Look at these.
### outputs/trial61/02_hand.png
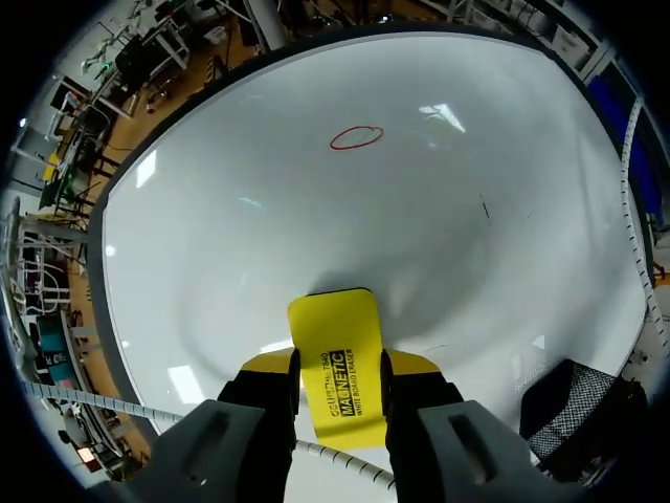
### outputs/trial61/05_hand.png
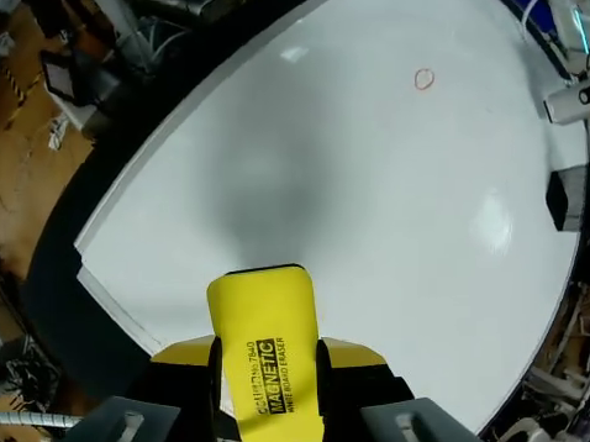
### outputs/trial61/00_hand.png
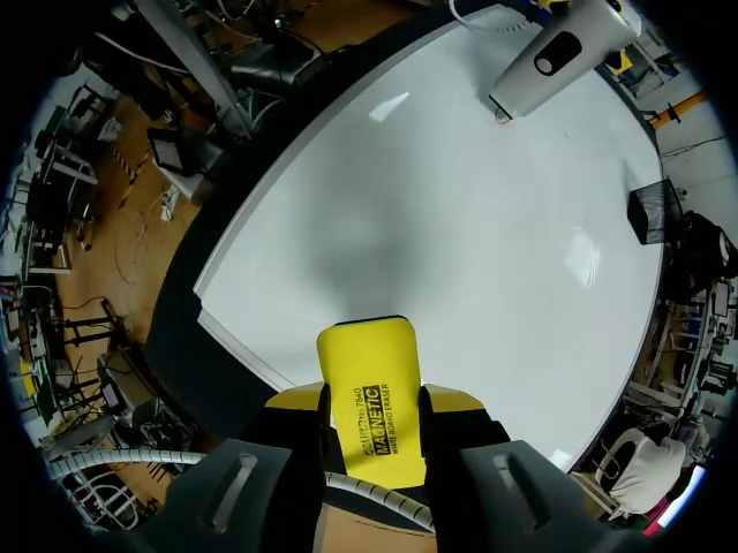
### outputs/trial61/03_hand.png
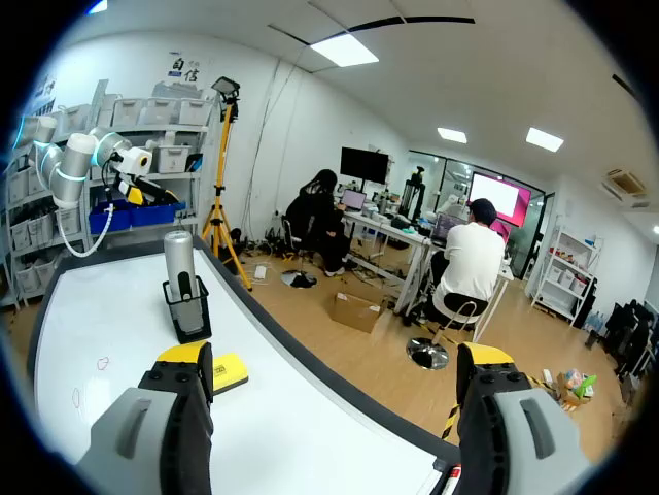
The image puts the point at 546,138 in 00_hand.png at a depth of 20.8 centimetres.
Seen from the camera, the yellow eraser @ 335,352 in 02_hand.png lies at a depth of 10.0 centimetres.
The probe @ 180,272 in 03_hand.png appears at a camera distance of 28.8 centimetres.
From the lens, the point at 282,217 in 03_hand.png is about 190.7 centimetres away.
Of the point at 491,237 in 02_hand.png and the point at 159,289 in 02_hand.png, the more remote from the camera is the point at 159,289 in 02_hand.png.
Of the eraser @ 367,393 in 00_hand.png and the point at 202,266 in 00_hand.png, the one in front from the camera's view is the eraser @ 367,393 in 00_hand.png.
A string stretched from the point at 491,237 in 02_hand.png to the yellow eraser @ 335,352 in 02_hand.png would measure 13.0 centimetres.
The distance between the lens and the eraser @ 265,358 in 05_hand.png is 9.9 centimetres.
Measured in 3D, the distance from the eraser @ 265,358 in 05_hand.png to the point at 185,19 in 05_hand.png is 110.0 centimetres.
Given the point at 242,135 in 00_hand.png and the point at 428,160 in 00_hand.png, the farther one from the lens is the point at 242,135 in 00_hand.png.
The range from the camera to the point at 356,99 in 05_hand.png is 21.7 centimetres.
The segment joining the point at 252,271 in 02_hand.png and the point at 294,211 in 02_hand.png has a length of 5.3 centimetres.
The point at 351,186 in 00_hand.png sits 20.4 centimetres from the camera.
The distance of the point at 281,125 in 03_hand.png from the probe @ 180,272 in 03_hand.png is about 291.1 centimetres.
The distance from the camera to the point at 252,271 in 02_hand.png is 15.0 centimetres.
